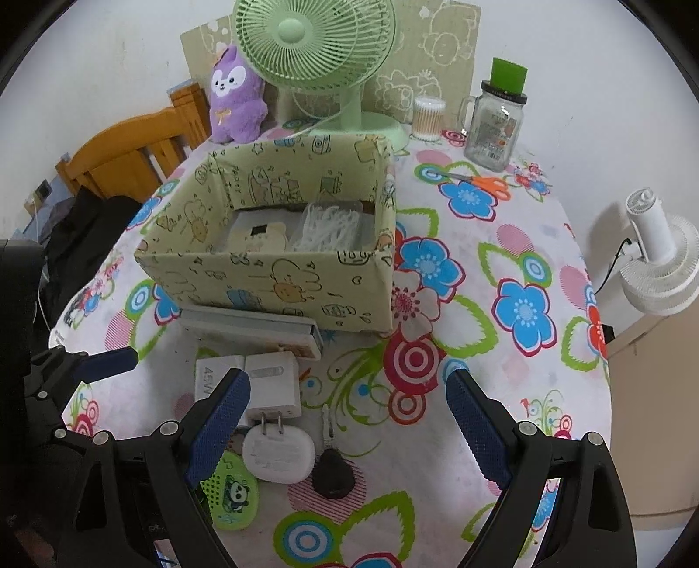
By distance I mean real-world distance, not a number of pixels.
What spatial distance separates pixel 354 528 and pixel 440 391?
0.128m

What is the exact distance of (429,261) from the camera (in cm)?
26.1

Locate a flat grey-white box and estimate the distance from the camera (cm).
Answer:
[254, 332], 18.6 cm

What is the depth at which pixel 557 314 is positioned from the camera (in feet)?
0.725

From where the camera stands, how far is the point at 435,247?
0.270 m

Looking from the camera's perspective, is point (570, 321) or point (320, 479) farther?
point (570, 321)

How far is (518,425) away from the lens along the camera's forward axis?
0.222 ft

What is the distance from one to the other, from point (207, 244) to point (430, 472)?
11.49 inches

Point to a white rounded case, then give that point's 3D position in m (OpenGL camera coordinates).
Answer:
[280, 455], at (-0.047, -0.109, -0.161)

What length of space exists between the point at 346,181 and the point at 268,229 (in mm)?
95

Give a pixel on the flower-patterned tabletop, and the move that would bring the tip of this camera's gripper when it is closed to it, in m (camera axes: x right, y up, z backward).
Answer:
[503, 245], offset (0.179, 0.099, -0.141)

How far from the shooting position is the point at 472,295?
0.239 m

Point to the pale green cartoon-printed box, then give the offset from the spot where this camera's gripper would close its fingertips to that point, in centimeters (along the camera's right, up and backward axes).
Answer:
(280, 284), offset (-4.3, 4.5, -3.4)

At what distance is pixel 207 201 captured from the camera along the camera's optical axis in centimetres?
24.0

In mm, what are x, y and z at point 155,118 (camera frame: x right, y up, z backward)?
(-482, 454, -428)

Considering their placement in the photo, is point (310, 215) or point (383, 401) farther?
point (310, 215)

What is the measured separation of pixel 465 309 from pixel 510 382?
0.078m

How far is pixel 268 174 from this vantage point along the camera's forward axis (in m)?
0.252

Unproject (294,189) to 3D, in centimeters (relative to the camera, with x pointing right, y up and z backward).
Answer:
(-5.7, 11.7, -26.9)

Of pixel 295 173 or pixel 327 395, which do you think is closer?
pixel 327 395

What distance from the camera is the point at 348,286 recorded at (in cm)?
15.8
